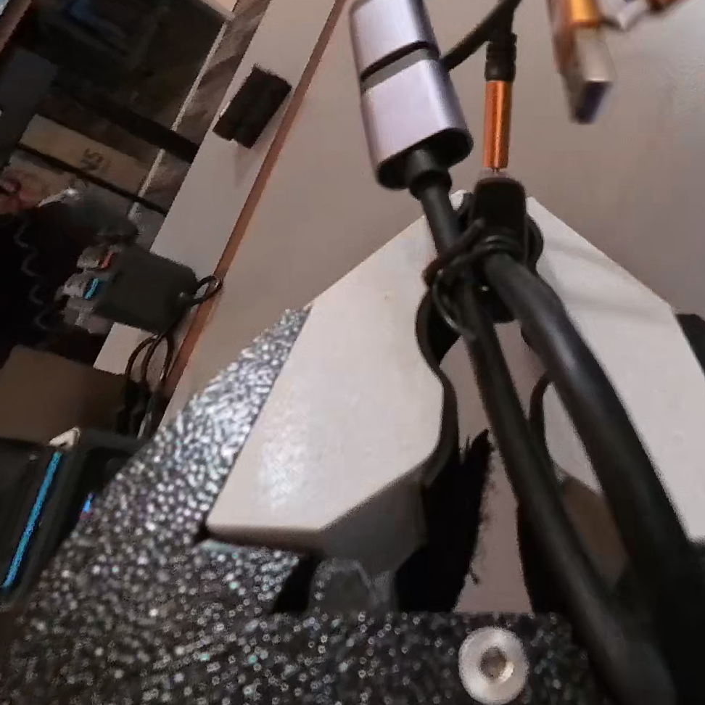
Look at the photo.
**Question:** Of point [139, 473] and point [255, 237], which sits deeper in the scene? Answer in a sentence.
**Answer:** Point [255, 237] sits farther back.

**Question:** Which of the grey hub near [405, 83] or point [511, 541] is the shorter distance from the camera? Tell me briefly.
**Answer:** The grey hub near [405, 83], I think.

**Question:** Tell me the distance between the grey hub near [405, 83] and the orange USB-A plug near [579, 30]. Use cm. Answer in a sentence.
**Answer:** The distance is about 3 cm.

